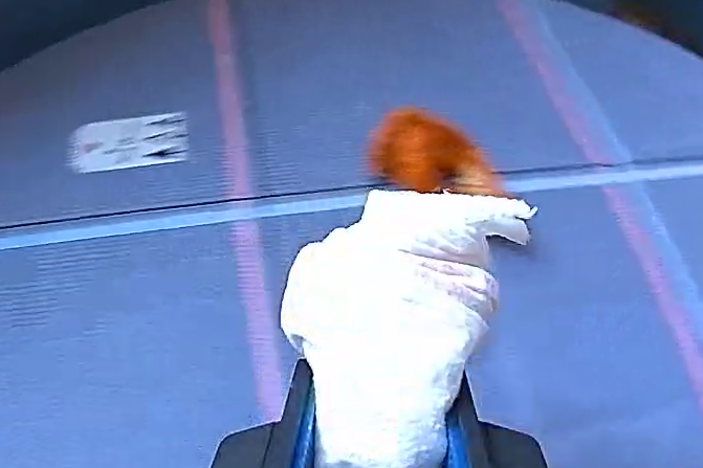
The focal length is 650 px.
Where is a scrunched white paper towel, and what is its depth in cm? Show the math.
Location: (390, 302)
Endpoints: (283, 329), (454, 393)
Size in the image = sqrt((454 - 283)^2 + (393 - 329)^2) = 183 px
Actual size: about 3.2 cm
Distance from the camera = focal length * actual size / size in the image = 650 * 3.2 / 183 = 11.4 cm
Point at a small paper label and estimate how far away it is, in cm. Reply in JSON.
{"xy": [139, 141], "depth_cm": 24.1}
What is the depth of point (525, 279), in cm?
22.7
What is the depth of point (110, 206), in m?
0.221
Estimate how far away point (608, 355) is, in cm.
21.3
